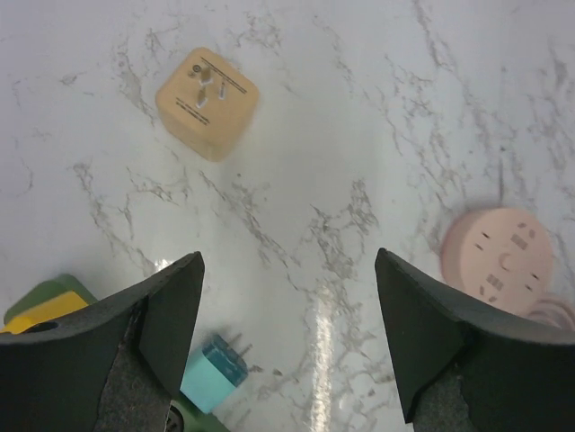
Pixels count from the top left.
- The round pink power strip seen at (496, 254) stays still: does the gripper need to go right to line up with it?
= Yes.
- which way does the tan square plug move in the image to get to the round pink power strip, up or down?
= down
- Horizontally, is the gripper to the left or right of the tan square plug in the frame?
= right
